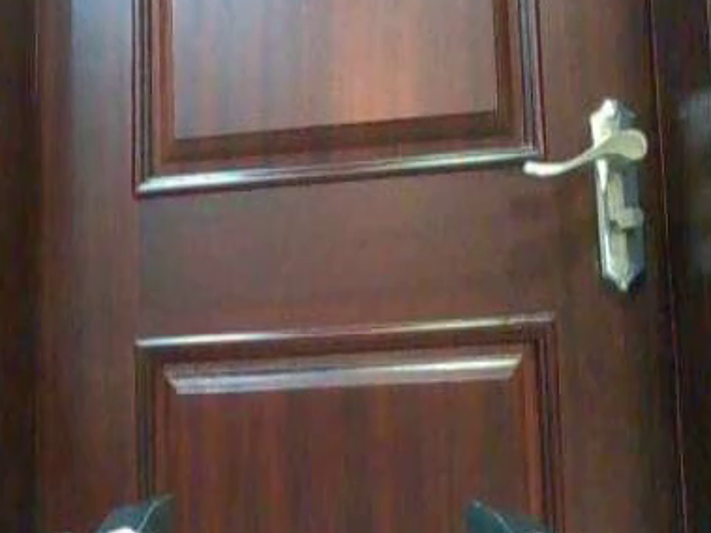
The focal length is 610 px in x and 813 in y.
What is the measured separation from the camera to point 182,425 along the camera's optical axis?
0.614 metres

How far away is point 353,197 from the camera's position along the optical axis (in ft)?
2.092

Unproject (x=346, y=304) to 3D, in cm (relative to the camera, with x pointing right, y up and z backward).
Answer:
(-1.2, -3.0, -62.7)

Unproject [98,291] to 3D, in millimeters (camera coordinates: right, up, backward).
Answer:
(-276, -20, -624)

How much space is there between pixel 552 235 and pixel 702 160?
13.3 cm

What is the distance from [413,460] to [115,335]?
32.5 cm

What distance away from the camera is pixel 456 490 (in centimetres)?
61.0

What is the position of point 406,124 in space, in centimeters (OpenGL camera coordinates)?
(4.9, 10.9, -64.6)

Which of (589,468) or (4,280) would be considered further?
(589,468)

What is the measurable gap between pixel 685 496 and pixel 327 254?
0.383m

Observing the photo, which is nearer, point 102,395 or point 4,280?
point 4,280

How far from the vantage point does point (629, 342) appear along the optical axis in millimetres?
623

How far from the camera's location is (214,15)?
65.9 centimetres

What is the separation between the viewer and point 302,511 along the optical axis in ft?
1.995

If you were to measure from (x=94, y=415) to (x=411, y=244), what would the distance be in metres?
0.357

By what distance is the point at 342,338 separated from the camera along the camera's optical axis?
62.4 centimetres

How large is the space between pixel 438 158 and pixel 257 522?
13.20 inches

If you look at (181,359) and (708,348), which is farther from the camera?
(181,359)

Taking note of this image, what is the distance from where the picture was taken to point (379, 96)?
2.131 ft

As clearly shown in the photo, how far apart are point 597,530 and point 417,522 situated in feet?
0.563

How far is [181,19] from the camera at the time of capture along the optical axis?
659mm
